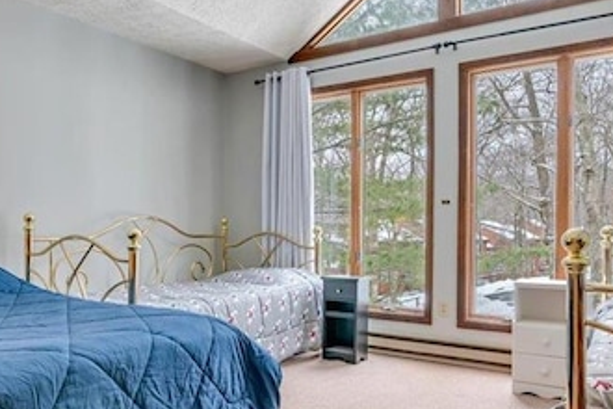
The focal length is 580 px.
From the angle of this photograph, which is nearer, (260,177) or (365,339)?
(365,339)

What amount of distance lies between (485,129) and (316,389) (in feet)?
7.18

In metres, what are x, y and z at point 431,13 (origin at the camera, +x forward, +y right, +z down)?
(4.52, 0.89, -1.39)

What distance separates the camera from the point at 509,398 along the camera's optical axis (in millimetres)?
3415

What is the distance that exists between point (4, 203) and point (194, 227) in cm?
180

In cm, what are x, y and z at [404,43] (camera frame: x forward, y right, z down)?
(457, 70, -120)

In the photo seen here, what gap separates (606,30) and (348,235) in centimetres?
219

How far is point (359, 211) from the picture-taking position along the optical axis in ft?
15.8

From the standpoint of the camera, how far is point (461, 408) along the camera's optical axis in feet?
10.5

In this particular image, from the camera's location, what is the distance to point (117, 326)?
1.89m

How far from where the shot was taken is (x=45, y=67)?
366 cm

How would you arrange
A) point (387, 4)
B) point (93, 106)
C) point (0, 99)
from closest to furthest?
point (0, 99) → point (93, 106) → point (387, 4)

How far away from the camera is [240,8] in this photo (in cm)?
410

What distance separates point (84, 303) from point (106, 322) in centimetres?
46

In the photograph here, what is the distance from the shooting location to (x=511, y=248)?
424 cm

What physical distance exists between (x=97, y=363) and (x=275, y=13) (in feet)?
11.1

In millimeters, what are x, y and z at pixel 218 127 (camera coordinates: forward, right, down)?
(5267, -817, -696)

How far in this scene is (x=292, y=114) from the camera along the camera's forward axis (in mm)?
4826

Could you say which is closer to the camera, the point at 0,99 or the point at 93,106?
the point at 0,99

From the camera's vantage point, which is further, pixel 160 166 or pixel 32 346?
pixel 160 166

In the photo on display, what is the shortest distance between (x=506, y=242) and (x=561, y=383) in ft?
3.58

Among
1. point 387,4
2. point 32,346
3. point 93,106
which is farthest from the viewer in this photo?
point 387,4

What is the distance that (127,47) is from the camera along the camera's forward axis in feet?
14.1
